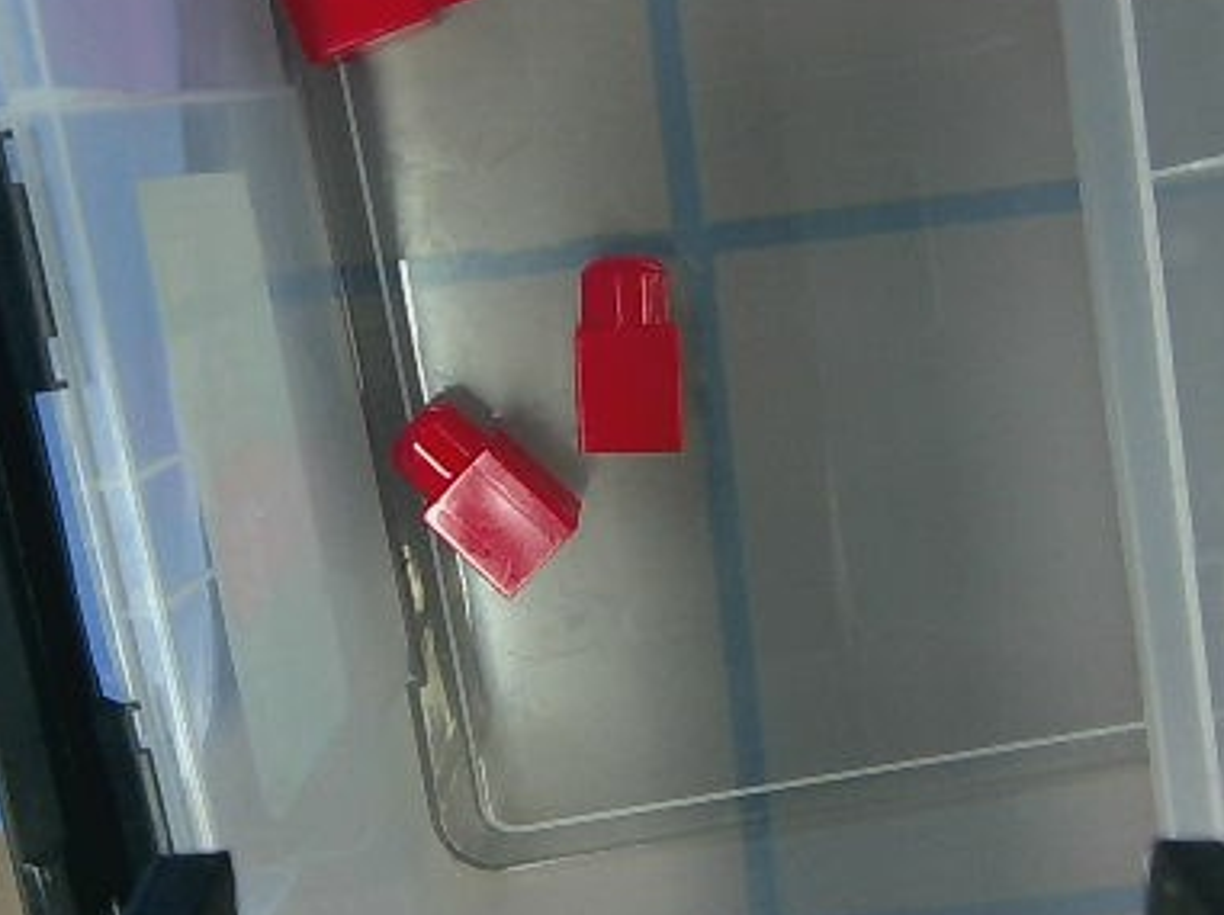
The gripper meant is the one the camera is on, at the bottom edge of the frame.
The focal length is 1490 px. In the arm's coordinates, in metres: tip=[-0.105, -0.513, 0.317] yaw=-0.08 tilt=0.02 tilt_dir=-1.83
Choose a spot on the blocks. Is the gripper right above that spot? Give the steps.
Blocks: pixel (624, 354)
Spot straight below the gripper: (614, 415)
Gap right in the picture ≈ 0.003 m
Gap up in the picture ≈ 0.018 m
Picture right, in the arm's axes = (cos(yaw), sin(yaw)) = (cos(-0.08), sin(-0.08)) = (0.997, -0.080)
Picture up, in the arm's axes = (-sin(yaw), cos(yaw)) = (0.080, 0.997)
Move = gap right × picture right + gap up × picture up = 0.003 × (0.997, -0.080) + 0.018 × (0.080, 0.997) = (0.004, 0.018) m
New position = tip + move = (-0.105, -0.513) + (0.004, 0.018) = (-0.101, -0.495) m
Length of the move = √(0.004² + 0.018²) = 0.018 m
Lined up (within 0.02 m)? 0.018 < 0.02, so yes
